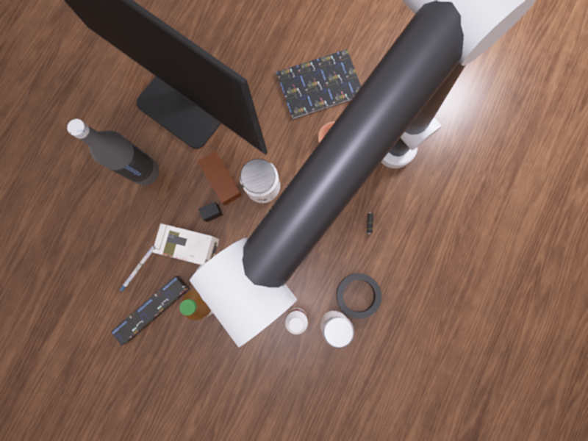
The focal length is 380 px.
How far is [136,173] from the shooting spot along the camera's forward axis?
2.899ft

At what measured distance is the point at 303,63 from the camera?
0.999 meters

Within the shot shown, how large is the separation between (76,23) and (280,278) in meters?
1.070

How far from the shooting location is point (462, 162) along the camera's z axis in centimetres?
96.6

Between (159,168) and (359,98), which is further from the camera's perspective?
(159,168)

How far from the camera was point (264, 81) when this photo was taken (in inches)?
39.63

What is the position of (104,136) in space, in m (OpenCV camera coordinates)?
(-0.373, -0.165, 0.750)

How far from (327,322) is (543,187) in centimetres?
64.5

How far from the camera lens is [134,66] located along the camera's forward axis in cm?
102.1

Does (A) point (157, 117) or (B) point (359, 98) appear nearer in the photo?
(B) point (359, 98)

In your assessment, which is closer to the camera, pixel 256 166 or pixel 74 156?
pixel 256 166

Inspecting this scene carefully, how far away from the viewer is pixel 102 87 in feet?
3.328

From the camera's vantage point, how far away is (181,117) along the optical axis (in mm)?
988

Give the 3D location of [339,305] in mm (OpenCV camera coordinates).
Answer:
(107, 201, 904)

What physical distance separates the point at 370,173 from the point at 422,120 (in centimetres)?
35.8

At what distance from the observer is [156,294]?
0.904 metres

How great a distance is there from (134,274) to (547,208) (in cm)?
103.2
